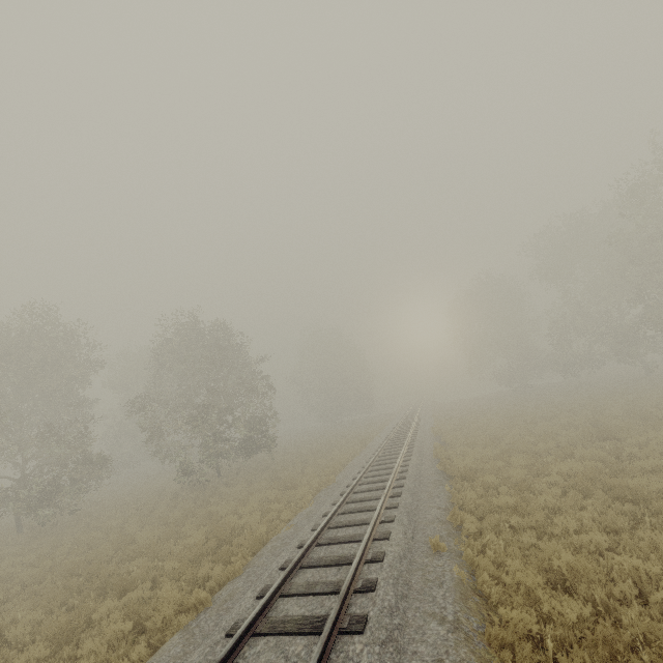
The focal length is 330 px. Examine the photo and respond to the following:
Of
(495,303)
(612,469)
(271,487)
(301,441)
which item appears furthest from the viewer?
(495,303)

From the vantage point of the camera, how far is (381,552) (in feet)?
24.6

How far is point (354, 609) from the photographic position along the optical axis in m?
5.79

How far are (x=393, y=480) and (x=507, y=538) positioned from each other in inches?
226

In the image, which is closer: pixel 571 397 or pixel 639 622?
pixel 639 622

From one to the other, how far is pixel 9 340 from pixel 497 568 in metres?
27.1

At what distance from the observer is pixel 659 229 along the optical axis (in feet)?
68.9

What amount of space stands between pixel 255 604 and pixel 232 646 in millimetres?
1520

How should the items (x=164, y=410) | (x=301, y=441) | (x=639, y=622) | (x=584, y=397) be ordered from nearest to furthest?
1. (x=639, y=622)
2. (x=164, y=410)
3. (x=584, y=397)
4. (x=301, y=441)

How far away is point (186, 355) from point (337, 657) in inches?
810

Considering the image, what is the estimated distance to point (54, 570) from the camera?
12.6 m

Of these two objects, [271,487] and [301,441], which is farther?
[301,441]

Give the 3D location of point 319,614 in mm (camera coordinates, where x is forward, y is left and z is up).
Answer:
(5754, 207, -4918)

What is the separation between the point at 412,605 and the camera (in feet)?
19.1

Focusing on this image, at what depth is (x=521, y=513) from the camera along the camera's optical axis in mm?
8852

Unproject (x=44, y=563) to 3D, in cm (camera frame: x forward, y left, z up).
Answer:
(1251, 1085, -874)

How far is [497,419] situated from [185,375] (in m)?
23.8

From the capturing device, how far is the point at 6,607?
1001 centimetres

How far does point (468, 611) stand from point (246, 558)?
20.7 ft

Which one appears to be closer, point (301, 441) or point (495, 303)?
point (301, 441)

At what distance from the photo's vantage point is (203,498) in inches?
773
